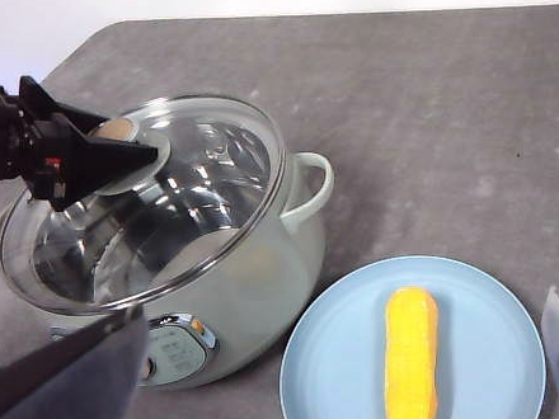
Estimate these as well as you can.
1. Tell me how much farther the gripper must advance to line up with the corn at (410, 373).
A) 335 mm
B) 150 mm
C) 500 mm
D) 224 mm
D
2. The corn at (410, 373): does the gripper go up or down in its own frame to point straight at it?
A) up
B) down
B
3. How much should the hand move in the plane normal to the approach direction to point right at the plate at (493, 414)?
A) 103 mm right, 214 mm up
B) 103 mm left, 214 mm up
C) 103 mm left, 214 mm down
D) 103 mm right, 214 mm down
D
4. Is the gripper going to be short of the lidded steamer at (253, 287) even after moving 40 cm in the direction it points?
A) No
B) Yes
A
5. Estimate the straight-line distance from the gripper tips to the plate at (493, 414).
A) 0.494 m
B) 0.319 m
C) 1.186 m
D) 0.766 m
B
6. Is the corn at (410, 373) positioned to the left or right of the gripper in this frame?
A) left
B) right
B
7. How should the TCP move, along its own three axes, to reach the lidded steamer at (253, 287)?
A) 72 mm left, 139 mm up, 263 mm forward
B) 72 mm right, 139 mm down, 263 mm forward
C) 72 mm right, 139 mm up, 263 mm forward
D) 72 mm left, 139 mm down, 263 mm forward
D
